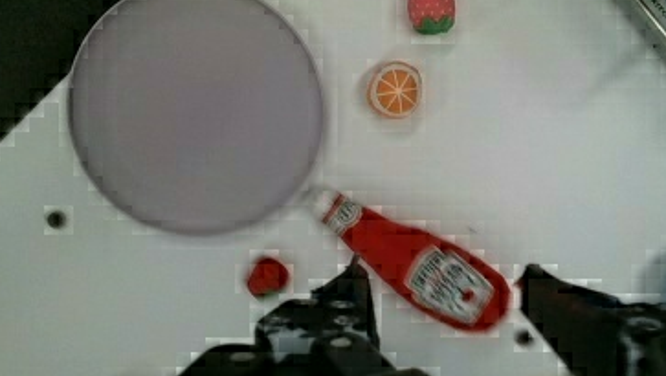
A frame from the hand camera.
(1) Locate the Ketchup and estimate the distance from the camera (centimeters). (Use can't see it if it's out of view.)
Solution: 413,261, 53.4 cm
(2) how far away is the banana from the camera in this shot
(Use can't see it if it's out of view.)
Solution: can't see it
